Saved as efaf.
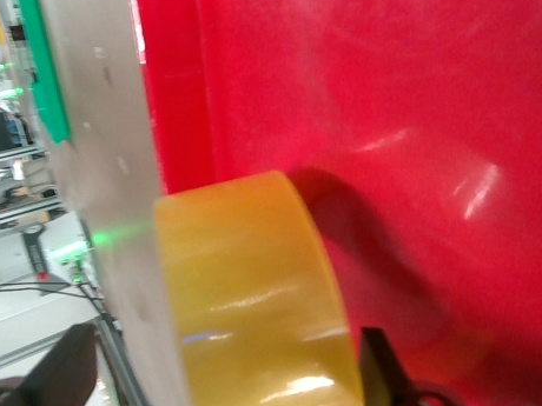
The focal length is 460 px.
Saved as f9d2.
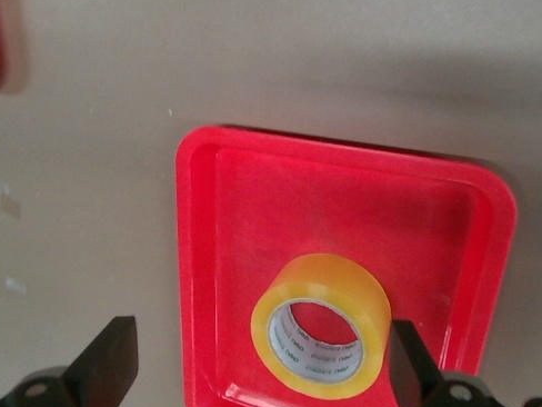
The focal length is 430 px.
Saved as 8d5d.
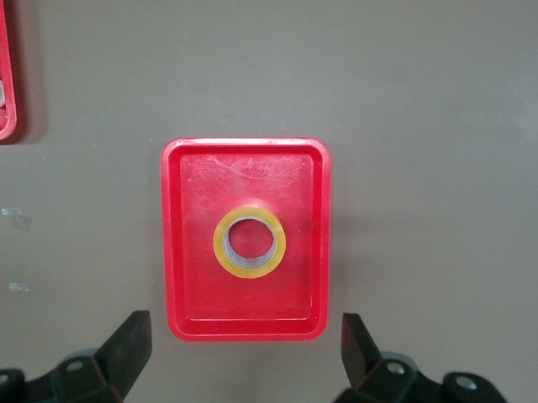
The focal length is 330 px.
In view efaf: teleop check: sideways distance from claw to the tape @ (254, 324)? Estimate: 0.3 inches right.
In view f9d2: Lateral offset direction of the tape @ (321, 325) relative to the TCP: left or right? Right, no doubt.
